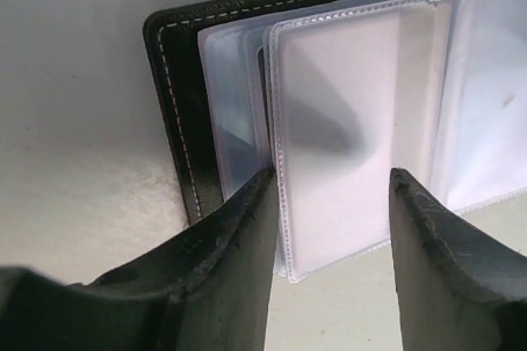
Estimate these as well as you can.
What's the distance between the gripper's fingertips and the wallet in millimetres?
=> 30 millimeters
